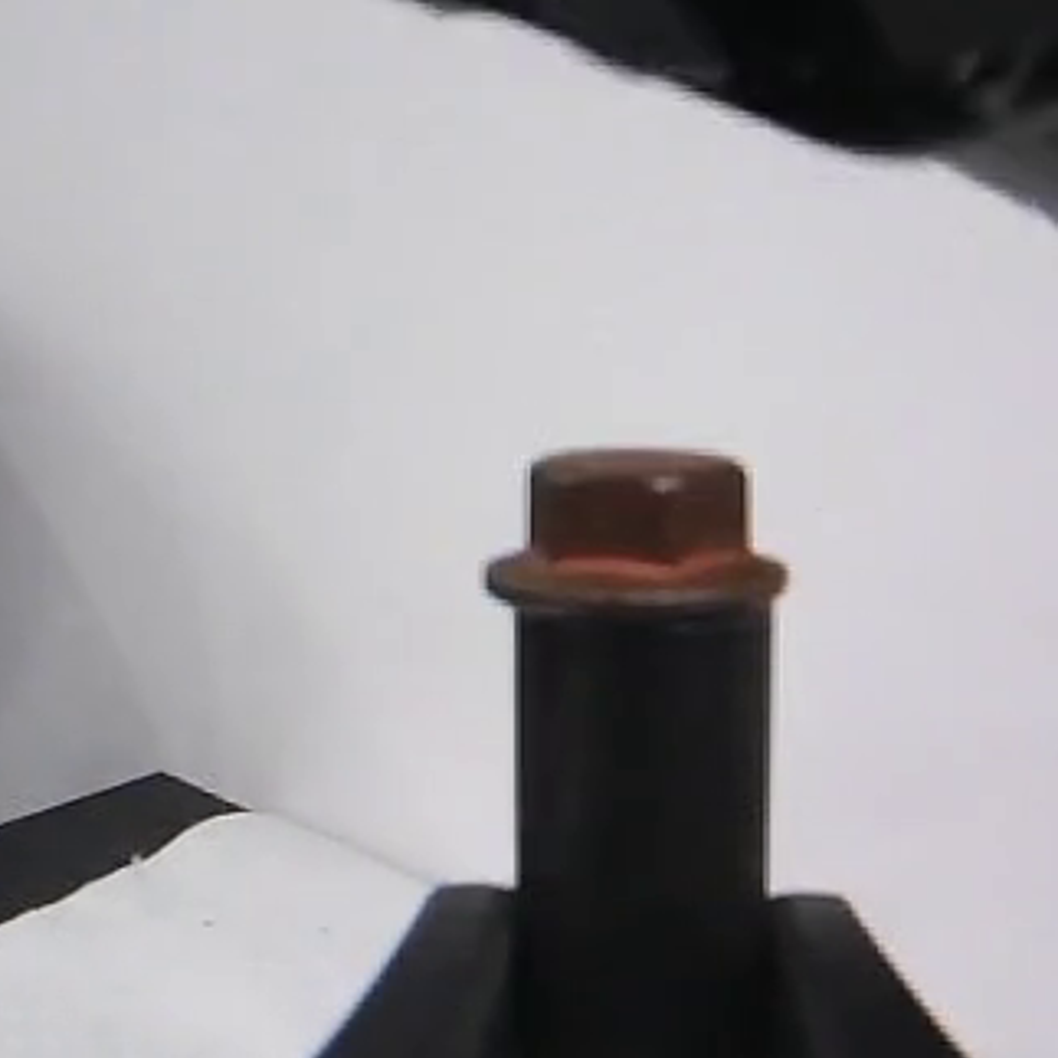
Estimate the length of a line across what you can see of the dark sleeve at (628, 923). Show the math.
Actual size ~ 1.7 cm
Endpoints: (515, 923), (768, 923)
Apparent size = 768 - 515 = 253 px
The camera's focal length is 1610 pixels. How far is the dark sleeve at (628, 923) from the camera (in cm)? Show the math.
Distance = focal length * actual size / apparent size = 1610 * 1.7 / 253 = 10.8 cm
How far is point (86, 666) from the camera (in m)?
0.840
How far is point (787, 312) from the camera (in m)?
0.665
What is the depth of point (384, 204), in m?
0.725
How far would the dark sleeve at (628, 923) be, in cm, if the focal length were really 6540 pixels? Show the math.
Distance = focal length * actual size / apparent size = 6540 * 1.7 / 253 = 43.9 cm
